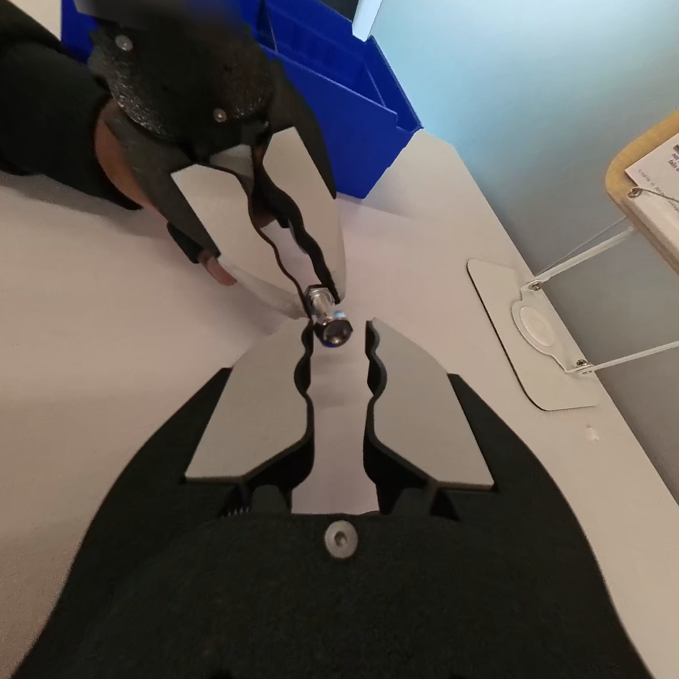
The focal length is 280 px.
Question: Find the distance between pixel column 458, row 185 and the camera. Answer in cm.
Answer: 53

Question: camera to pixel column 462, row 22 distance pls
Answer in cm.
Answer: 64

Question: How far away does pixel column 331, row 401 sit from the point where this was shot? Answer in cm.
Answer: 21

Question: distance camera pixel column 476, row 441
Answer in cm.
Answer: 7

